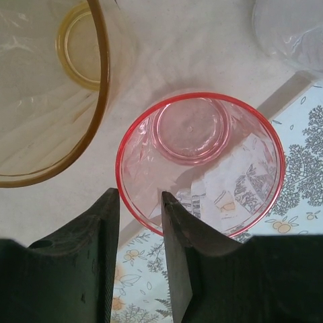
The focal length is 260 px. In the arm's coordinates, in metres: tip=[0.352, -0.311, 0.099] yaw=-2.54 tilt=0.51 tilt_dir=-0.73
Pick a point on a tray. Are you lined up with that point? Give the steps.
Tray: at (160, 54)
Spot straight below the gripper: (152, 151)
Offset right in the picture ≈ 0.004 m
Offset up in the picture ≈ 0.075 m
Picture right, in the arm's axes = (cos(yaw), sin(yaw)) = (cos(-2.54), sin(-2.54)) = (-0.824, -0.566)
Picture up, in the arm's axes = (-sin(yaw), cos(yaw)) = (0.566, -0.824)
Move = offset right × picture right + offset up × picture up = 0.004 × (-0.824, -0.566) + 0.075 × (0.566, -0.824) = (0.039, -0.064) m
Target = tip + move = (0.352, -0.311) + (0.039, -0.064) = (0.391, -0.375) m
Distance to move = √(0.039² + (-0.064)²) = 0.075 m
Lined up (within 0.02 m)? 0.075 ≥ 0.02, so no
